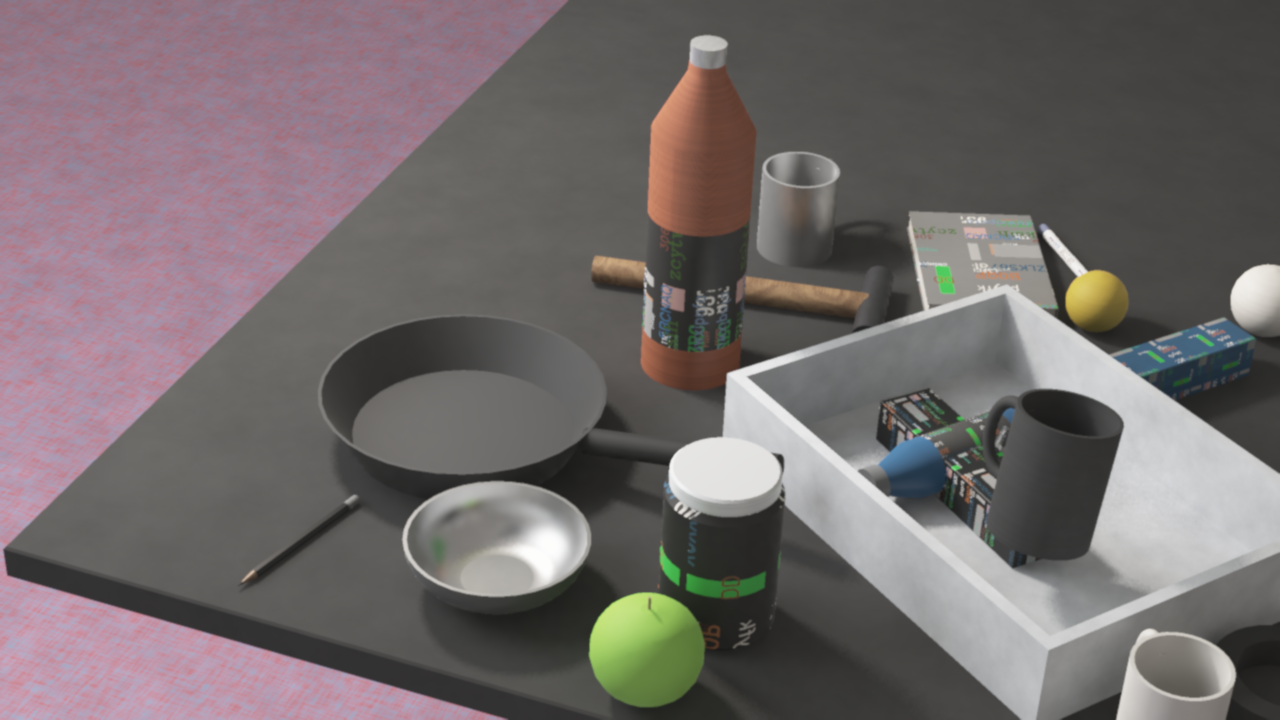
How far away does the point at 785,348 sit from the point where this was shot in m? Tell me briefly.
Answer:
Roughly 1.96 m from the viewpoint.
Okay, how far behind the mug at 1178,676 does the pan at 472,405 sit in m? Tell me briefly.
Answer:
by 0.36 m
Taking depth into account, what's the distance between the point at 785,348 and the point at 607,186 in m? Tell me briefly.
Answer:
Approximately 0.34 m.
